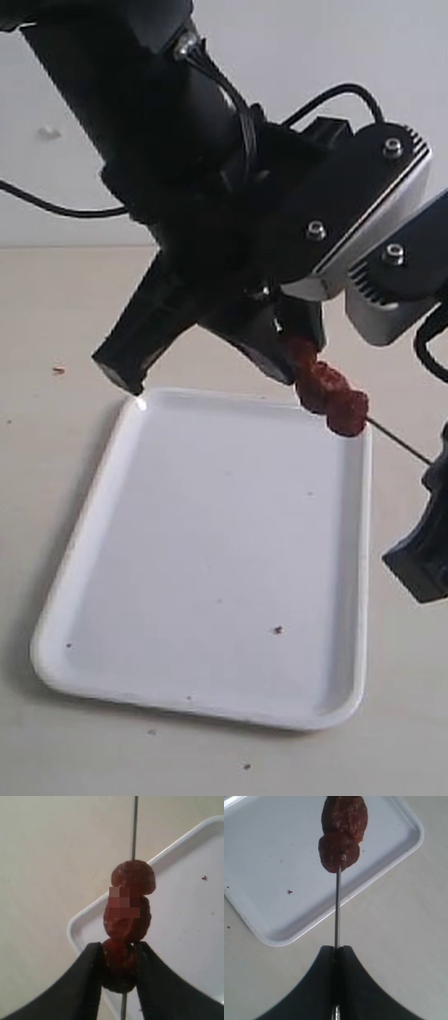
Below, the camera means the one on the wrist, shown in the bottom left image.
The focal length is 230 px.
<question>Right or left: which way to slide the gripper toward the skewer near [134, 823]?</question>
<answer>right</answer>
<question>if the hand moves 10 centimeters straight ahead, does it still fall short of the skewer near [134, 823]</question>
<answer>yes</answer>
